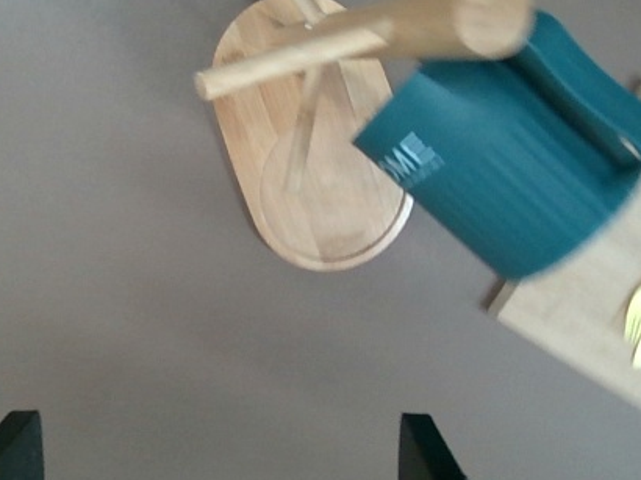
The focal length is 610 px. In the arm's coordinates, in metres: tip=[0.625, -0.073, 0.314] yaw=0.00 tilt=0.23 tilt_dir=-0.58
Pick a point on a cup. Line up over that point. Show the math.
Cup: pixel (502, 174)
Spot straight below the gripper: (166, 216)
Error right in the image ≈ 0.122 m
Error up in the image ≈ 0.061 m
Image right, in the arm's axes = (cos(yaw), sin(yaw)) = (cos(0.00), sin(0.00)) = (1.000, 0.000)
Image up, in the arm's axes = (-sin(yaw), cos(yaw)) = (0.000, 1.000)
Move = error right × image right + error up × image up = 0.122 × (1.000, 0.000) + 0.061 × (0.000, 1.000) = (0.122, 0.061) m
Target = tip + move = (0.625, -0.073) + (0.122, 0.061) = (0.747, -0.012) m
Distance to move = √(0.122² + 0.061²) = 0.136 m
Lined up before the move (within 0.02 m)? 0.136 ≥ 0.02, so no
